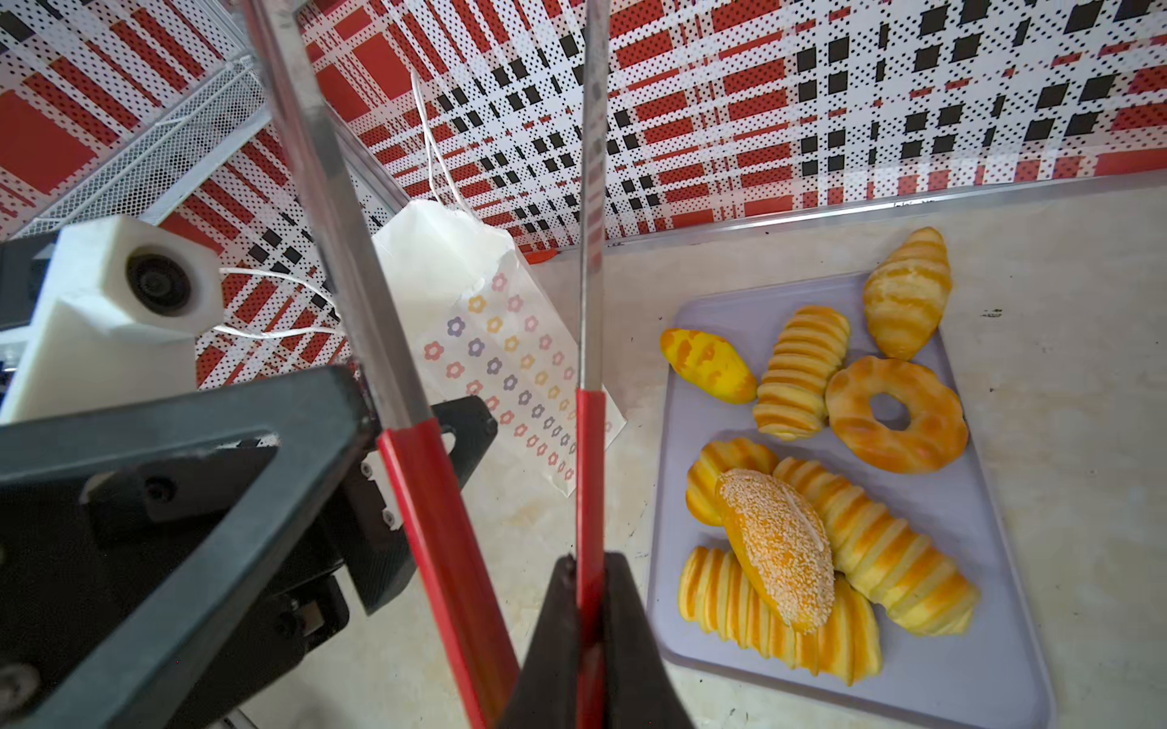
1. For this image, determine the depth of the lilac tray. Roughly is fine.
27 centimetres
2. width of the sesame bun? Roughly is fine.
6 centimetres
3. how far between the lilac tray at (985, 669) and the white paper bag at (481, 302)
Roughly is fine.
42 centimetres
4. Please tell me the depth of the sesame bun as seen from the camera. Roughly is fine.
28 centimetres
